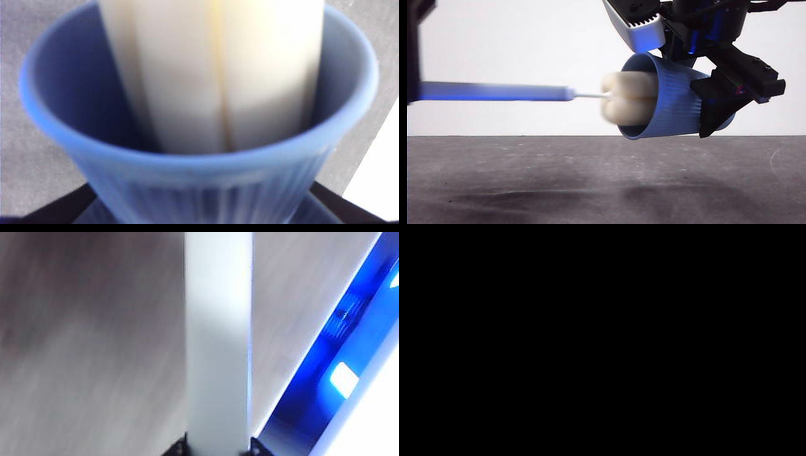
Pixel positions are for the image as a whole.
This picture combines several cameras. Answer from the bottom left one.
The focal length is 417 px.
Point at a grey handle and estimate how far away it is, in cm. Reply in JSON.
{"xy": [217, 330], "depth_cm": 10.8}
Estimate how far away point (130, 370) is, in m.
0.237
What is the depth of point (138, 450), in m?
0.245
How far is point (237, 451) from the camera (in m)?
0.113
